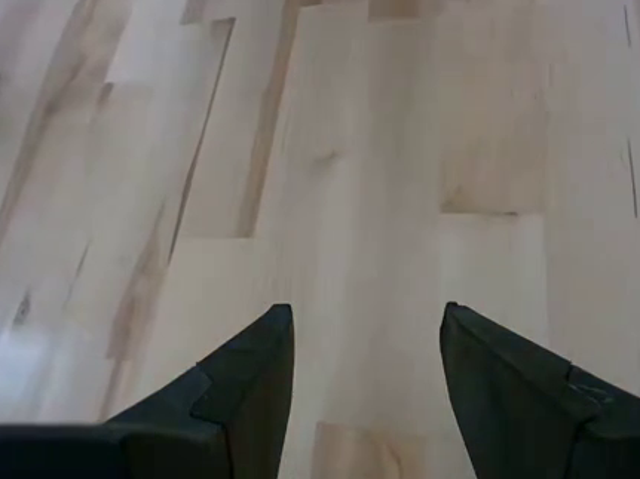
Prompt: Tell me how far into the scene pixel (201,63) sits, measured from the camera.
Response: around 29.9 centimeters

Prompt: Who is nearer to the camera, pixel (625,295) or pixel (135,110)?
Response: pixel (625,295)

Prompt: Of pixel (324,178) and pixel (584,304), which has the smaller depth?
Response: pixel (584,304)

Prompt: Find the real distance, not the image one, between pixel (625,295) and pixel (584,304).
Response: around 1.5 centimeters

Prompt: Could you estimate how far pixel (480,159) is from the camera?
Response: around 21.9 centimeters

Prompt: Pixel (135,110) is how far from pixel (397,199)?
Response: around 17.8 centimeters

